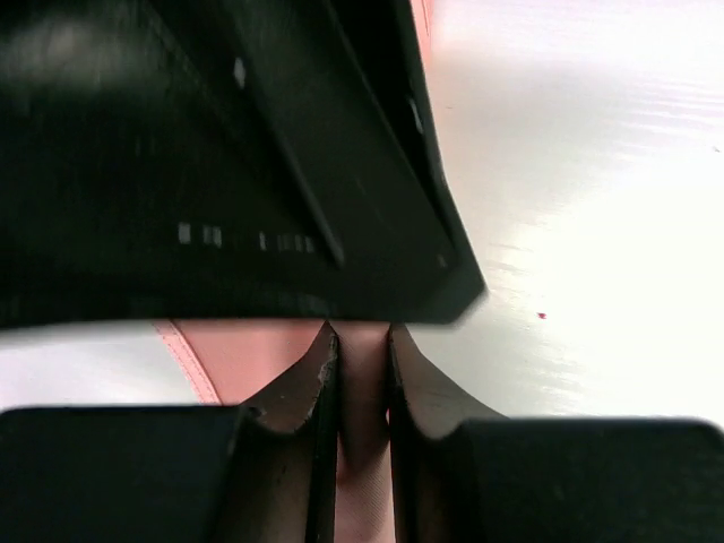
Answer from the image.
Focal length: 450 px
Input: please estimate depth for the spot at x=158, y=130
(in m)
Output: 0.05
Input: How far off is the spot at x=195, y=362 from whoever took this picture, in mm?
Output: 177
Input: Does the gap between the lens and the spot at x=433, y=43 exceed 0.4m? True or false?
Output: false
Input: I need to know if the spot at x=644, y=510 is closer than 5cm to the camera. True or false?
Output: true
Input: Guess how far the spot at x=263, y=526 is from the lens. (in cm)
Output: 4
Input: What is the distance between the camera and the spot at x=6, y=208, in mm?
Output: 45
